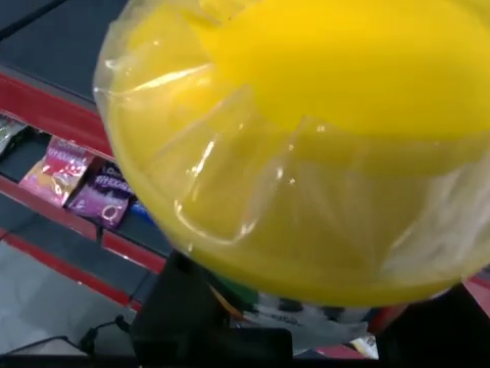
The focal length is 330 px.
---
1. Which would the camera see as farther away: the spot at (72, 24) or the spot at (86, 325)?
the spot at (86, 325)
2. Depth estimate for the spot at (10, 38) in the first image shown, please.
about 35.2 cm
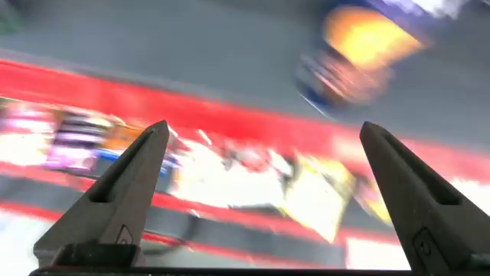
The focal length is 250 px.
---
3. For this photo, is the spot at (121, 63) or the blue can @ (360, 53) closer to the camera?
the blue can @ (360, 53)
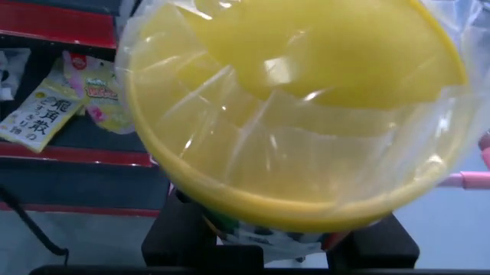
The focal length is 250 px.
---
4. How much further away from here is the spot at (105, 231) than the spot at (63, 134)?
about 32.7 cm
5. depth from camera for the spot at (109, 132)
about 68.5 cm
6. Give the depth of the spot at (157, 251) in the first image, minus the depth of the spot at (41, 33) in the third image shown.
34.6 cm
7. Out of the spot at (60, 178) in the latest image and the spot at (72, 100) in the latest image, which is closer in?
the spot at (72, 100) in the latest image
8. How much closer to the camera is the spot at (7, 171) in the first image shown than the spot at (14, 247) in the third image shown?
17.2 cm
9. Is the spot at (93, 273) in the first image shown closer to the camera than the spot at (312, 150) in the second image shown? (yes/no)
no
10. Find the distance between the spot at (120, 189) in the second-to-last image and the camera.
about 8.1 cm
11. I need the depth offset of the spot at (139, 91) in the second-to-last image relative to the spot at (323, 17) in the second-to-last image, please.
about -9.6 cm
